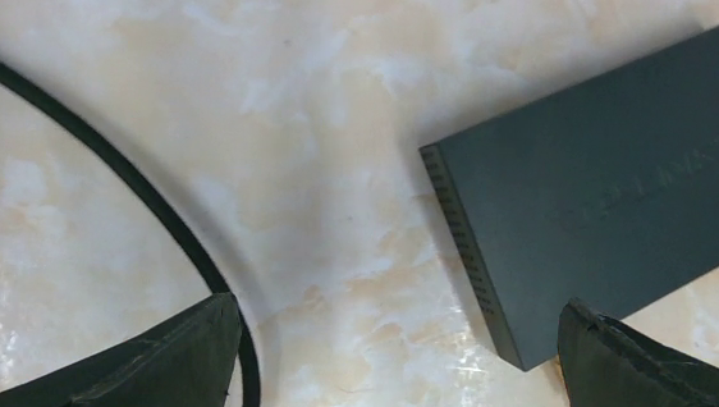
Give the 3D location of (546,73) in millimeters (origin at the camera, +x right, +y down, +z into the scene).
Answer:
(83, -58, 245)

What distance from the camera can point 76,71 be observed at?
0.21m

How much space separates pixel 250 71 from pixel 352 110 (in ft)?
0.14

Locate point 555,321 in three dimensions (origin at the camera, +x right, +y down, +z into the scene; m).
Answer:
(0.080, 0.048, 0.217)

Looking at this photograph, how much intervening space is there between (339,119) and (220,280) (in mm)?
79

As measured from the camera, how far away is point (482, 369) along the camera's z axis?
0.24m

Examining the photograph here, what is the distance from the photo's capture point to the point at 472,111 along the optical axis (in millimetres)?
238

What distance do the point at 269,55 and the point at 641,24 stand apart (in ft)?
0.56

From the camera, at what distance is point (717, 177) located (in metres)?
0.23

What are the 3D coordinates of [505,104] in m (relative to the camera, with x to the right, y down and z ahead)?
(0.064, -0.043, 0.241)

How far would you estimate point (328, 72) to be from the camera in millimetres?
226

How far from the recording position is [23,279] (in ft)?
0.67

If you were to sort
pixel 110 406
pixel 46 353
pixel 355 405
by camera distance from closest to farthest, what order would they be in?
pixel 110 406, pixel 46 353, pixel 355 405

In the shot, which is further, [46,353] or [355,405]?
[355,405]

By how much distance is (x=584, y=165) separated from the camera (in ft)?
0.72

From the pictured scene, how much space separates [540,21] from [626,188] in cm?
8.3

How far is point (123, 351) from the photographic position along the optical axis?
0.10 metres

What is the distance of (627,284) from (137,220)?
19.8cm

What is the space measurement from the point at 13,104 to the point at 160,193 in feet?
0.20

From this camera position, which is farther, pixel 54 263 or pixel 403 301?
pixel 403 301

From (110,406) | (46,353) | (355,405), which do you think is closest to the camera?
(110,406)

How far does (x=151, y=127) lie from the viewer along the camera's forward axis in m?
0.21

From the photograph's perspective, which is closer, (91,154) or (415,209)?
(91,154)
